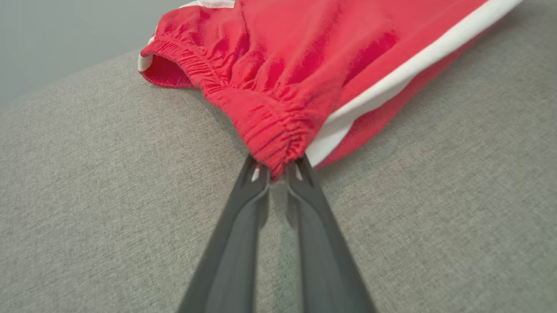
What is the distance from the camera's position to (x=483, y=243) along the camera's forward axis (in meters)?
0.135

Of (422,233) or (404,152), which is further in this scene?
(404,152)

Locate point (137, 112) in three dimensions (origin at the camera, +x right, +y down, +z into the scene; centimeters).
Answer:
(-11.3, -3.5, 21.0)

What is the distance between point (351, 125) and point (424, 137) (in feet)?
0.173

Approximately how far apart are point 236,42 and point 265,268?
0.152 m

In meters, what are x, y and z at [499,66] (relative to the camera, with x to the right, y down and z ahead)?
(0.160, -0.065, 0.190)

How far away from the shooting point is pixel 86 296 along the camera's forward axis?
0.139 m

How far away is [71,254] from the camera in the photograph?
0.152m

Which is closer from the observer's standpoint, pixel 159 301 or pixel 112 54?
pixel 159 301

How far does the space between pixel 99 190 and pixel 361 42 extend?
19.6 centimetres

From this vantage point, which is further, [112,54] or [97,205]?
[112,54]

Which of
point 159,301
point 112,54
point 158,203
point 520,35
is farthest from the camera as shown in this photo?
point 112,54

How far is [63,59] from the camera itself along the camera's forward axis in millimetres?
495

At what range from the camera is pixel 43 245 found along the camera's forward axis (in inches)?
6.19

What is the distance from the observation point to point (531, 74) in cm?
18.3

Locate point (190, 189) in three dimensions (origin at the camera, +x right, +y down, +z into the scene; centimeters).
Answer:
(-5.3, 2.0, 16.5)

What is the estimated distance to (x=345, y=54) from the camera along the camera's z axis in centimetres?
16.1

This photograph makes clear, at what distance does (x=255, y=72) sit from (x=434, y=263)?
0.469 ft

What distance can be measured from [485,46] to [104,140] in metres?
0.302

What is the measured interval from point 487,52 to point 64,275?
0.317m

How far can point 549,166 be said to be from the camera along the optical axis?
15.0 cm

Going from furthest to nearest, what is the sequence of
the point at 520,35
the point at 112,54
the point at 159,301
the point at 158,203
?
the point at 112,54 > the point at 520,35 > the point at 158,203 > the point at 159,301

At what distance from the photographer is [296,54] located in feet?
0.567
